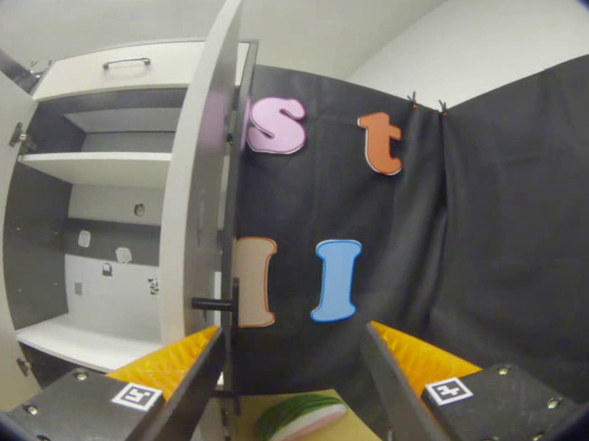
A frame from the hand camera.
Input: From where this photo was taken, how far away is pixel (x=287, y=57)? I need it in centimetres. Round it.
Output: 144
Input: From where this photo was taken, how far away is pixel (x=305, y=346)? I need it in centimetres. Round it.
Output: 67
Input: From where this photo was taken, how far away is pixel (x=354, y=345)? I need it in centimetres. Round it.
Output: 70
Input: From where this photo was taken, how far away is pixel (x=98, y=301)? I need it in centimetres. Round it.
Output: 49
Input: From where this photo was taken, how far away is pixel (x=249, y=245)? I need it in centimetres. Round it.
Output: 65
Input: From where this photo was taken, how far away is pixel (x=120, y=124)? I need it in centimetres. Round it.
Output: 47
